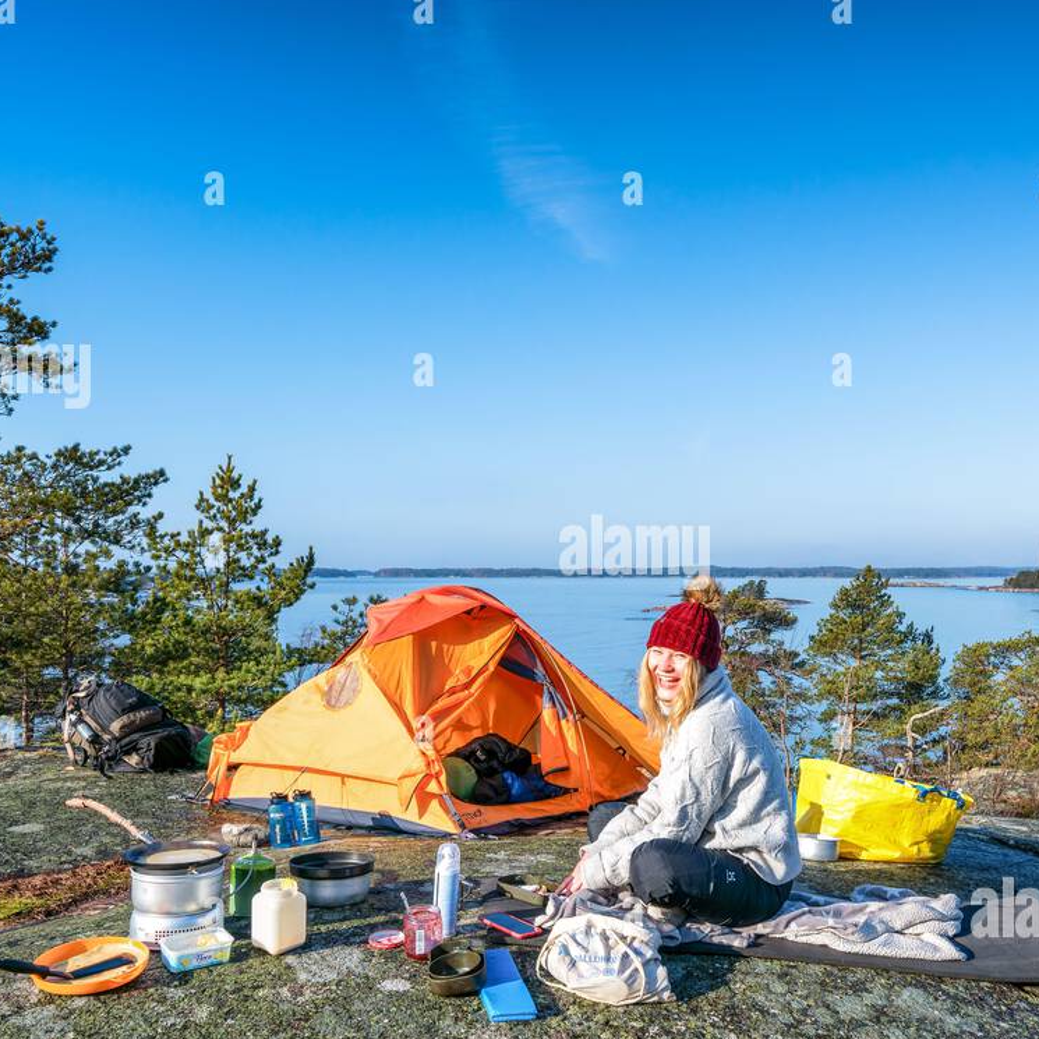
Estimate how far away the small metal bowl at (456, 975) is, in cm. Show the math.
Endpoints: (426, 973), (484, 973)
Actual size ~ 26.4 cm
Apparent size = 484 - 426 = 58 px
Focal length ~ 850 px
Depth = focal length * actual size / apparent size = 850 * 26.4 / 58 = 386.9 cm
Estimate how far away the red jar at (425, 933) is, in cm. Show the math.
Endpoints: (423, 905), (423, 962)
Actual size ~ 28.1 cm
Apparent size = 962 - 905 = 57 px
Depth = focal length * actual size / apparent size = 850 * 28.1 / 57 = 419.0 cm
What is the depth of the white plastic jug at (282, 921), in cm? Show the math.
Endpoints: (279, 878), (278, 956)
Actual size ~ 38.2 cm
Apparent size = sqrt((279 - 278)**2 + (956 - 878)**2) = 78 px
Depth = focal length * actual size / apparent size = 850 * 38.2 / 78 = 416.3 cm
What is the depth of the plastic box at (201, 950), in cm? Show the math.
Endpoints: (160, 955), (234, 941)
Actual size ~ 35.1 cm
Apparent size = sqrt((234 - 160)**2 + (955 - 941)**2) = 75 px
Depth = focal length * actual size / apparent size = 850 * 35.1 / 75 = 397.8 cm
